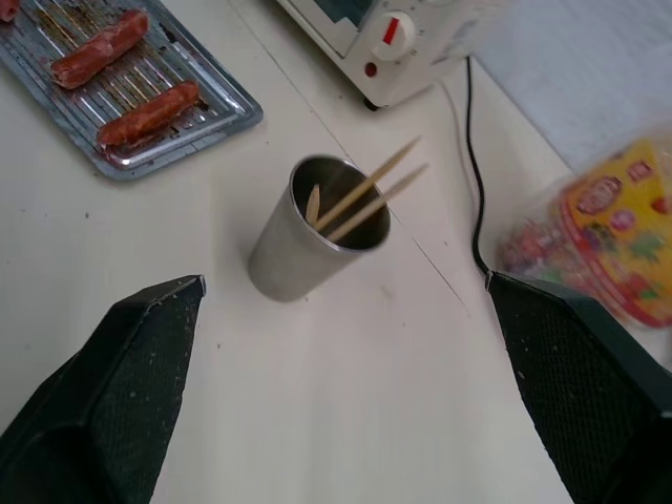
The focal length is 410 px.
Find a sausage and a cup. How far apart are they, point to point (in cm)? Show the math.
Sausage: pixel (74, 70), depth ≈ 27.1 cm
Cup: pixel (292, 257), depth ≈ 24.5 cm
Offset in the image plane ≈ 19.3 cm
Depth offset = 27.1 - 24.5 = 2.6 cm
Distance = √(offset in the image plane² + depth offset²) = √(19.3² + 2.6²) = 19.5 cm
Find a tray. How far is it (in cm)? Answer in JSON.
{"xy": [47, 28], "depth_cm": 28.9}
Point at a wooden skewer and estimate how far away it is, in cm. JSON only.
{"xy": [372, 210], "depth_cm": 25.2}
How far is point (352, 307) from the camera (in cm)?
31.9
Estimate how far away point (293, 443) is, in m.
0.25
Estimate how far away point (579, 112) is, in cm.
66.1
